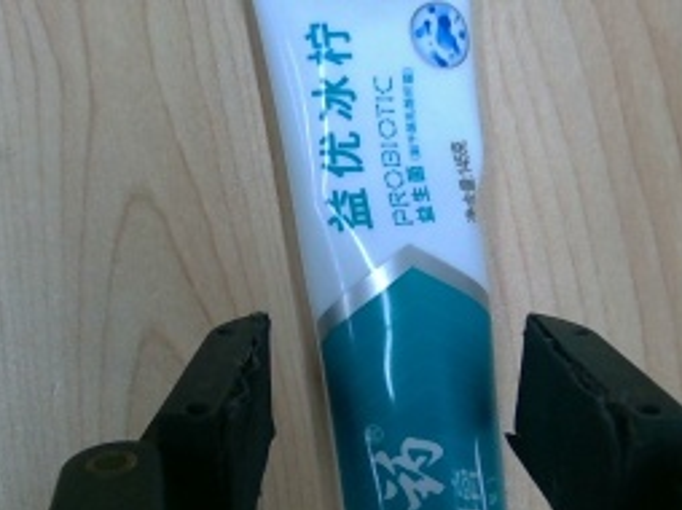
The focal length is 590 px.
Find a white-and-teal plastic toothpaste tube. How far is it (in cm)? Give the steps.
Location: (371, 63)
Edges: (317, 327), (488, 313)
Size in the image = √((488 − 317)² + (327 − 313)²) = 172 px
Physical size ≈ 3.2 cm
Distance from the camera = focal length × physical size / size in the image = 590 × 3.2 / 172 = 11.0 cm
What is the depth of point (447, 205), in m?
0.108
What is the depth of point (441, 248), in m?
0.107
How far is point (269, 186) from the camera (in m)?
0.121
